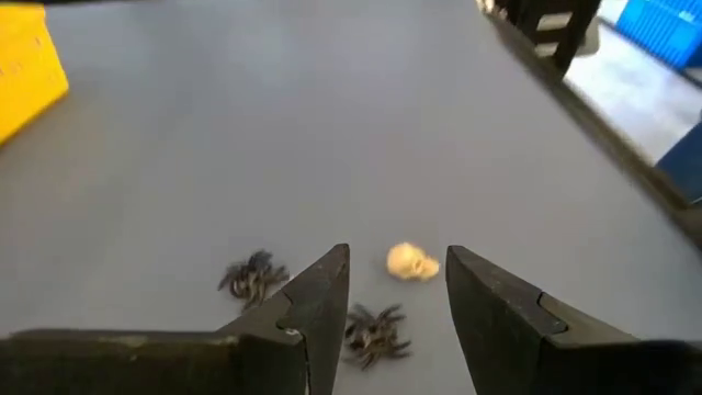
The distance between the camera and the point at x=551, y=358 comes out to 2.1 inches.
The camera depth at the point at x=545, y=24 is 19.7 inches.
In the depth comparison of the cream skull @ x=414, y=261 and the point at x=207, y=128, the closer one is the cream skull @ x=414, y=261.
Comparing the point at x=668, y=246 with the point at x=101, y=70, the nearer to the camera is the point at x=668, y=246.
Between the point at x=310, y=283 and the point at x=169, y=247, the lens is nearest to the point at x=310, y=283.
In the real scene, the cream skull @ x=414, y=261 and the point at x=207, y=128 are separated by 6.9 inches, point to point.
